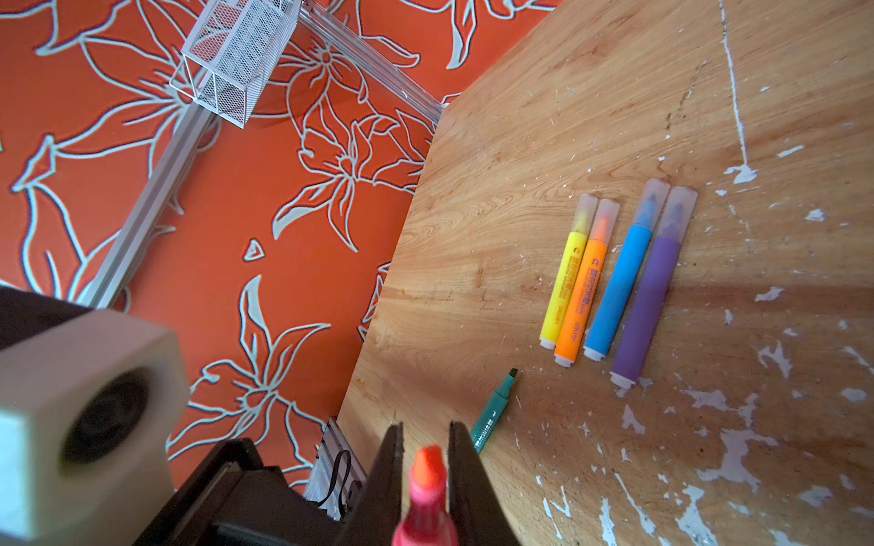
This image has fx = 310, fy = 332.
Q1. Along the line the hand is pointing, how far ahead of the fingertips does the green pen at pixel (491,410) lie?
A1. 5.1 in

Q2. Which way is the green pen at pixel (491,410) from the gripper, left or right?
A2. right

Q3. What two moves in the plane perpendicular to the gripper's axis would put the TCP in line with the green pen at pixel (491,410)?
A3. right by 2.4 in / down by 5.9 in

